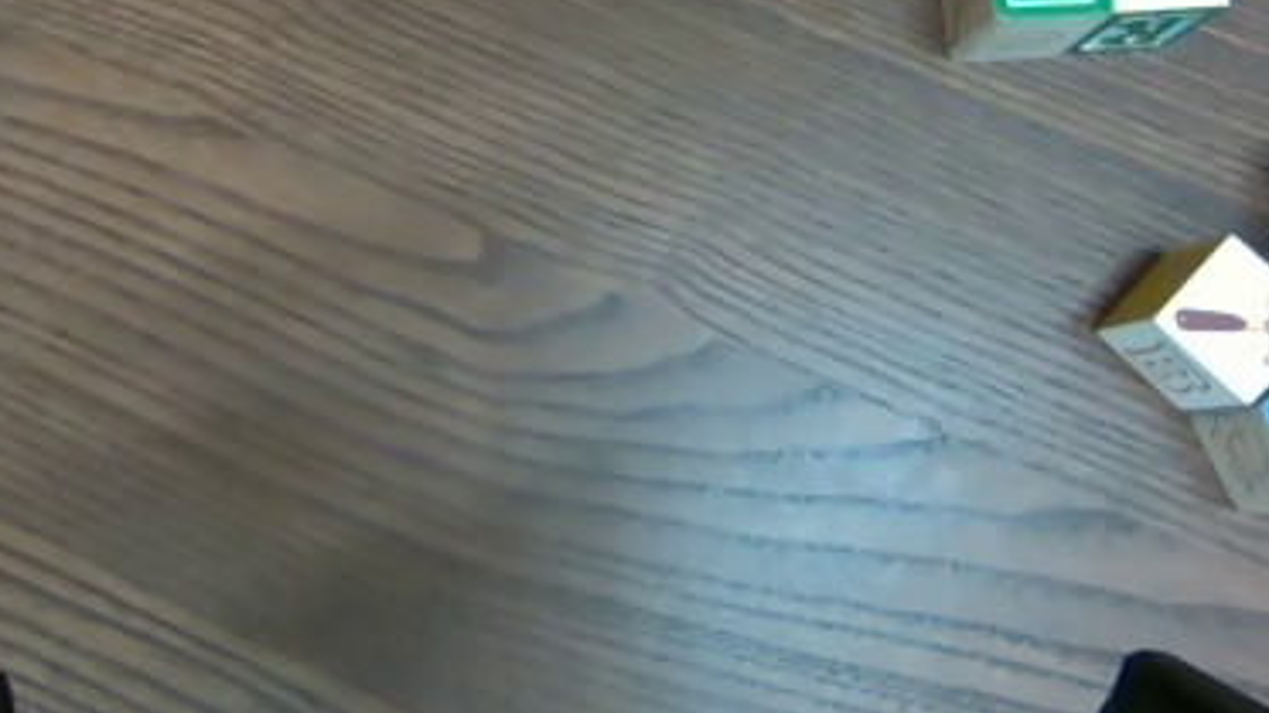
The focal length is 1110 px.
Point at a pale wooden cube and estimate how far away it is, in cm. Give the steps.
Position in the image: (1212, 322)
Edge pixels: (1157, 385), (1267, 263)
Apparent size = sqrt((1267 - 1157)^2 + (385 - 263)^2) = 164 px
Real size: about 3.8 cm
Depth = focal length * real size / apparent size = 1110 * 3.8 / 164 = 25.7 cm
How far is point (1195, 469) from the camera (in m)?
0.29
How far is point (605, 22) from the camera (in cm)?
30.7
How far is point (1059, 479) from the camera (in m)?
0.29
